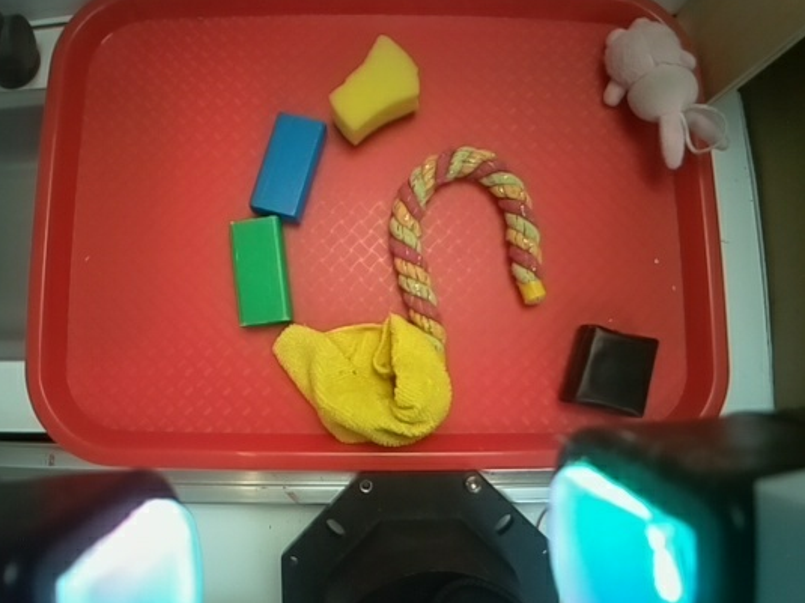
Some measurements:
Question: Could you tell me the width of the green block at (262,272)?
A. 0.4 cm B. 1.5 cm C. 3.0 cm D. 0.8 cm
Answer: C

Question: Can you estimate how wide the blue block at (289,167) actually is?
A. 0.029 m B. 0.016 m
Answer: A

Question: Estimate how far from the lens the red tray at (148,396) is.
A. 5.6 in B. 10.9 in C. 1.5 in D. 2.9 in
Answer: B

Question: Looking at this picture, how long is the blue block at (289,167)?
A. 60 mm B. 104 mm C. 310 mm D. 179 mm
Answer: A

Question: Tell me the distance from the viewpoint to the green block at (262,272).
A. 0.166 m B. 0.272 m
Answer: B

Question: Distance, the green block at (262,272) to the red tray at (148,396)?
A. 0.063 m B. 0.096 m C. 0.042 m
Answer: B

